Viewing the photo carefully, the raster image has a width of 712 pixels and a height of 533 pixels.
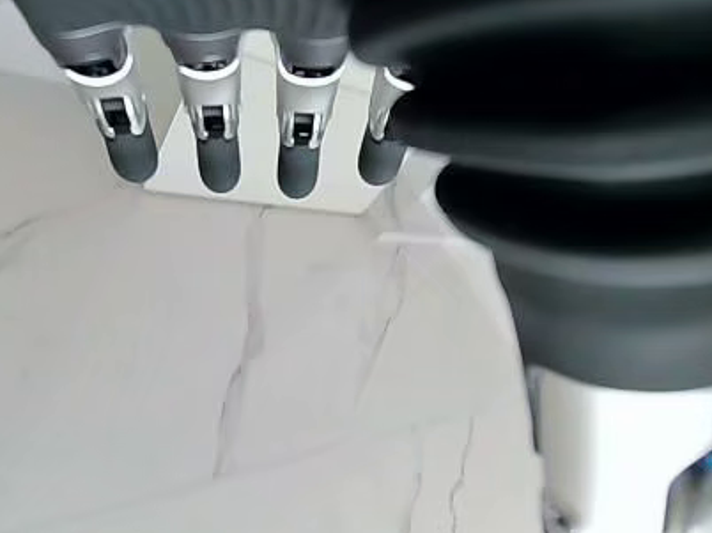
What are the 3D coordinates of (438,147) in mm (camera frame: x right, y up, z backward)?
(10, 15, -72)

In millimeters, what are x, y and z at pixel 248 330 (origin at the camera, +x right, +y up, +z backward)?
(-227, -133, -1127)

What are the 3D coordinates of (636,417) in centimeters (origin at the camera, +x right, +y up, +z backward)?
(4.1, -2.2, -8.3)

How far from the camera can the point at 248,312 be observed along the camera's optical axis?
115.9cm

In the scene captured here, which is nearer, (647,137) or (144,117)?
(647,137)

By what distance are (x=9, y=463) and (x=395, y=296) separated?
99.2 cm

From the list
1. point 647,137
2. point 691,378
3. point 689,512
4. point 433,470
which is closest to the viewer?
point 647,137

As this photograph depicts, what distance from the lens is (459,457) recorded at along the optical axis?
4.034 feet

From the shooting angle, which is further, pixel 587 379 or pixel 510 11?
pixel 587 379

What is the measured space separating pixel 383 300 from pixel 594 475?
1360 millimetres

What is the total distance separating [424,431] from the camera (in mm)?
1222

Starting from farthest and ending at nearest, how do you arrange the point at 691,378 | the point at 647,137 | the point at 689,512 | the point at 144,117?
the point at 144,117 > the point at 689,512 > the point at 691,378 > the point at 647,137

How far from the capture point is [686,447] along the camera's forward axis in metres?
0.087

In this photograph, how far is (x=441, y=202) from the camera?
8.1 cm

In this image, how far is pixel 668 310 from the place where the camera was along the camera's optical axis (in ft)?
0.226

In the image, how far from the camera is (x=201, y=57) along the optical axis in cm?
12.7

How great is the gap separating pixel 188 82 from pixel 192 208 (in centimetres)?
119.7

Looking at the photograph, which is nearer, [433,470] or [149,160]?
[149,160]

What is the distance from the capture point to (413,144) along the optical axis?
0.075 m

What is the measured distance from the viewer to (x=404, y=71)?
7.9 centimetres

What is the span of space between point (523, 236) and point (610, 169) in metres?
0.013

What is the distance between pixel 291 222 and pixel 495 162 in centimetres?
140.8

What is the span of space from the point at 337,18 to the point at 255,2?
12 millimetres
